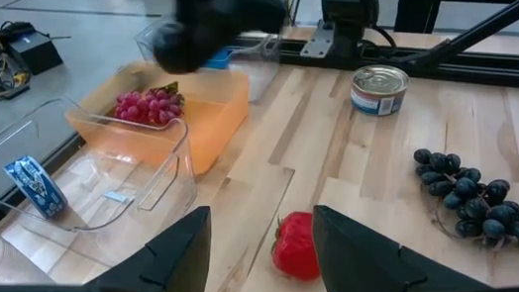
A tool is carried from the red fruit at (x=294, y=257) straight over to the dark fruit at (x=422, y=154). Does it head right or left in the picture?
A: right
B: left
A
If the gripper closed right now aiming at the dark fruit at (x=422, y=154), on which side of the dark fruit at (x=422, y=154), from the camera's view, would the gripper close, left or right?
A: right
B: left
B
